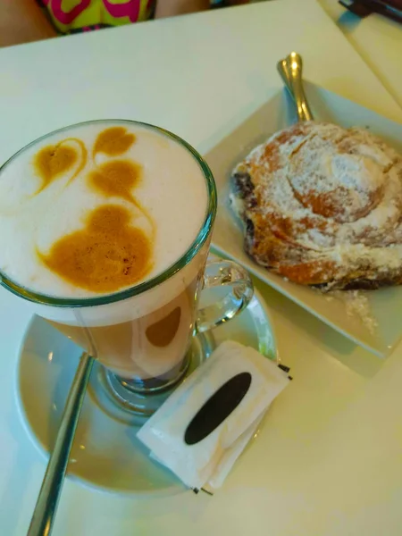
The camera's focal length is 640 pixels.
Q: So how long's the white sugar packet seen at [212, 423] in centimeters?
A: 7.1 cm
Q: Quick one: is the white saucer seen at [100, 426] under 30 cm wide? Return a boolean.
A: true
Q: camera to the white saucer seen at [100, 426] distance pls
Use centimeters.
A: 33.2 cm
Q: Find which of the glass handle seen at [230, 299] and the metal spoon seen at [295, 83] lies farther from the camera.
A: the metal spoon
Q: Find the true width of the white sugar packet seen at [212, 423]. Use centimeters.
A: 4.3 cm
